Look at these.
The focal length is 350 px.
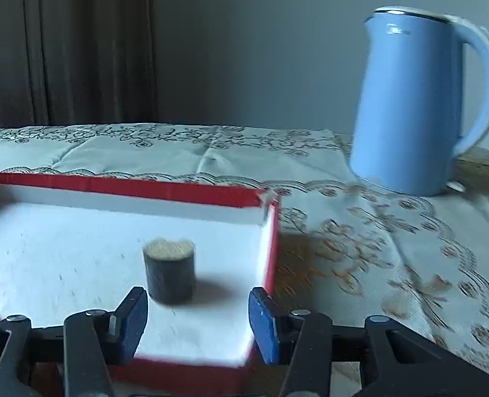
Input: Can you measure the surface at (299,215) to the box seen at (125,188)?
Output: 17 centimetres
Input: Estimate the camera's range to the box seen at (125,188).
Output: 33 centimetres
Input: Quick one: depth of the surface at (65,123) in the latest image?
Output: 99 centimetres
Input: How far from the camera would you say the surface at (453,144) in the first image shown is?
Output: 40 centimetres
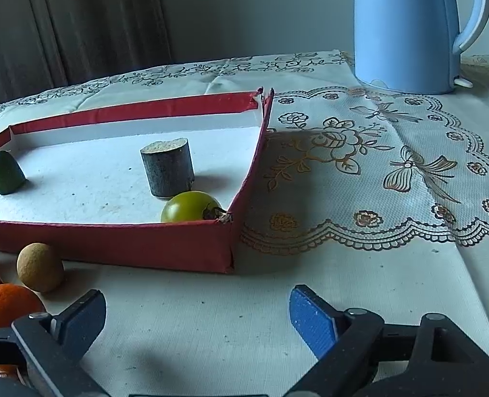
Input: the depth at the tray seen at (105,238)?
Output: 18 centimetres
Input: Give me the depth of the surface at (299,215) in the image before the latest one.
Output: 36 centimetres
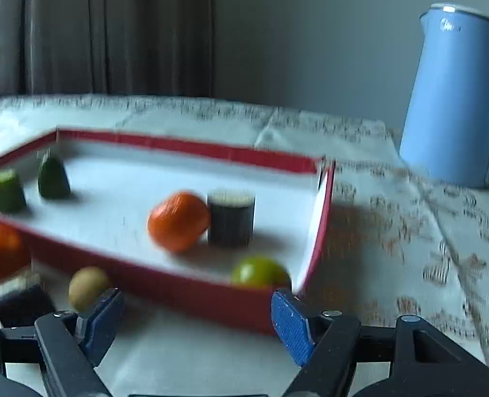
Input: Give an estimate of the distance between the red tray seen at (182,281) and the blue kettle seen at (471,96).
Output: 41 centimetres
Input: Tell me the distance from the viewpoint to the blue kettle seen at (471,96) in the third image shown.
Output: 37 centimetres
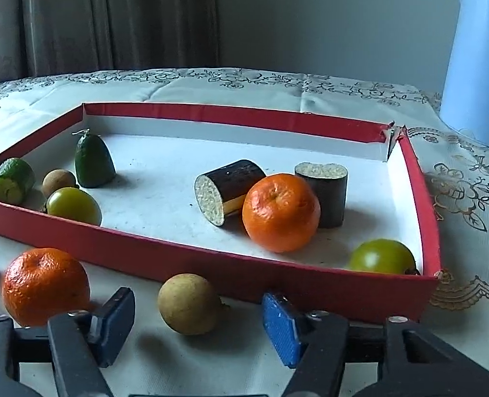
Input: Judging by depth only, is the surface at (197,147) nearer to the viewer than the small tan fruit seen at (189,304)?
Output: nope
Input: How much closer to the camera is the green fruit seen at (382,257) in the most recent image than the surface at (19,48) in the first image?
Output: 62 centimetres
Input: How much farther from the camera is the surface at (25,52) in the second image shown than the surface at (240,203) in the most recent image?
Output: 61 centimetres
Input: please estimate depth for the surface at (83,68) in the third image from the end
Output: 99 centimetres
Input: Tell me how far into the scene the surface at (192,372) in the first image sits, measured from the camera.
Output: 15 centimetres
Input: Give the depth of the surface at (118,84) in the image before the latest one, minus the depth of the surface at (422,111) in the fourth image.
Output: 57 centimetres
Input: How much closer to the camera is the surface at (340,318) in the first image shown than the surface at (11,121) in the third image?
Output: 31 centimetres
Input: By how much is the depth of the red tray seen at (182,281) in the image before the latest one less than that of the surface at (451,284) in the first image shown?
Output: 8 centimetres
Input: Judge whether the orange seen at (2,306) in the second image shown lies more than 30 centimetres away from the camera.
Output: nope
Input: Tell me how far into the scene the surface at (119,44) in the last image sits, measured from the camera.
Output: 94 centimetres
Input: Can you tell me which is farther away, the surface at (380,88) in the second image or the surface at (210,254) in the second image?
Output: the surface at (380,88) in the second image
